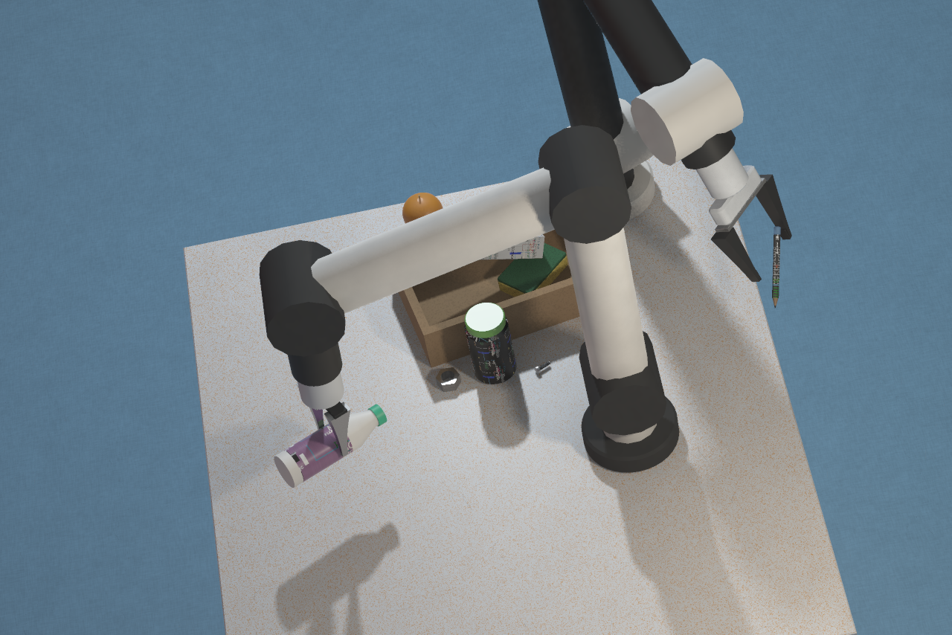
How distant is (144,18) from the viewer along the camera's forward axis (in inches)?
253.93

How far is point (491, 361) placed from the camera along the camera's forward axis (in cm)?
445.2

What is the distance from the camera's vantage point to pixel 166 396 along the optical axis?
5.72m

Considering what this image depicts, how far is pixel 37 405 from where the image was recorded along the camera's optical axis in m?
5.75

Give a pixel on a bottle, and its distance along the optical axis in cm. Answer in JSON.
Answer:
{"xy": [325, 447], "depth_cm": 428.0}

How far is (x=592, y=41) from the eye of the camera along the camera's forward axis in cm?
448.1

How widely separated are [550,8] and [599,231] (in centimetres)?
57.0

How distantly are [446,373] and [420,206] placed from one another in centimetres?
31.4

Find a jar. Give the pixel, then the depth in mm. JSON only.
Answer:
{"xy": [489, 343], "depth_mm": 4422}

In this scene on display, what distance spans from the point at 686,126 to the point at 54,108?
2486mm

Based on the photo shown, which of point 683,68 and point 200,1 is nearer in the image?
point 683,68

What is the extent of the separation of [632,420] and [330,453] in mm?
433

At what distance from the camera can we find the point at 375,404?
14.217ft

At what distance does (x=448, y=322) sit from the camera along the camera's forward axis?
4493 mm

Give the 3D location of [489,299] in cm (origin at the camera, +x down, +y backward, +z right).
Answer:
(-2.8, -460.9, 2.1)

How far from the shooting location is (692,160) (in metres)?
4.17

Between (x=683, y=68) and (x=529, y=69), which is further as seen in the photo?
(x=529, y=69)

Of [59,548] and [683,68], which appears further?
[59,548]

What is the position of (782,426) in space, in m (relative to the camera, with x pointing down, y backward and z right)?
(0.158, -4.368, 0.445)
